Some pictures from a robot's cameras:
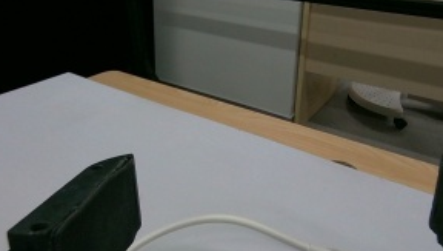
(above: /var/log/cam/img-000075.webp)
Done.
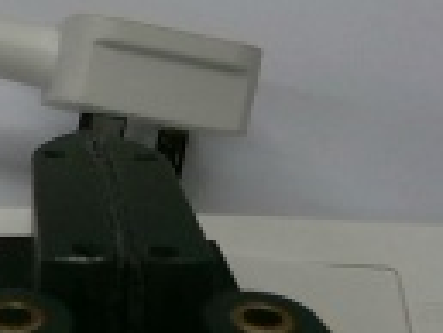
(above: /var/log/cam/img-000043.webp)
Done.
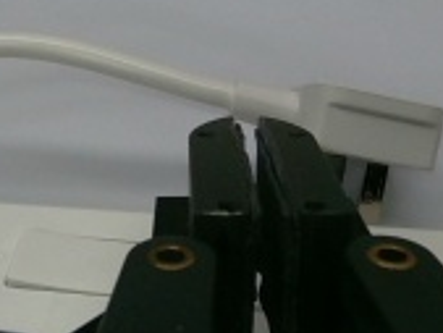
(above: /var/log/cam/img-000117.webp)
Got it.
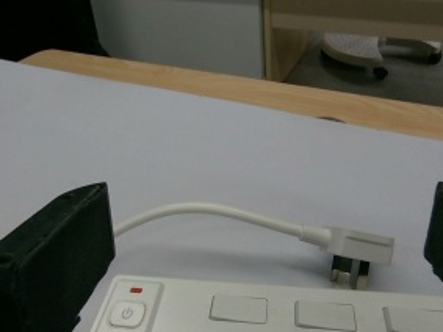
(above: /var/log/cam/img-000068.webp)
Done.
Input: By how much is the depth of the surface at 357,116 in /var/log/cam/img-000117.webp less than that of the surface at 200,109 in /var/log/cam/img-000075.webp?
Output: 44.6cm
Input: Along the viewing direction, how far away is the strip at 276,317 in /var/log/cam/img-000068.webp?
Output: 17.0cm
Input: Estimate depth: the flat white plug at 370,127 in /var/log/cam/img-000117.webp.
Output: 13.9cm
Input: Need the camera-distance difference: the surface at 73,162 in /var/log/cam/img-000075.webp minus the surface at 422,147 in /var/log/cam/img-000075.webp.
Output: -110.2cm
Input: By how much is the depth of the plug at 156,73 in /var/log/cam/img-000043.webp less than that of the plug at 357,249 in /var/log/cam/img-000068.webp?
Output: 5.7cm
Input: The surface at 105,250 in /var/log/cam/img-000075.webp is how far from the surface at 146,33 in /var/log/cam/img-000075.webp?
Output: 161.6cm
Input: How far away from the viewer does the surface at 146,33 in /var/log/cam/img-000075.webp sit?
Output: 159.9cm
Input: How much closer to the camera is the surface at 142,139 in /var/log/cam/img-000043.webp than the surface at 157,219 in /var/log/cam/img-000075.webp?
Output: 19.7cm
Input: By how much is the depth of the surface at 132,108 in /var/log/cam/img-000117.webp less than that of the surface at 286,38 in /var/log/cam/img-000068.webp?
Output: 139.3cm
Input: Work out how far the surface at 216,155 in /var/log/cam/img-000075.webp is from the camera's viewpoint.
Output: 42.8cm
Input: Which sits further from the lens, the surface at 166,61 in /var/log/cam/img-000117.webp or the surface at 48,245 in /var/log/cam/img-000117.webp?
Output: the surface at 166,61 in /var/log/cam/img-000117.webp
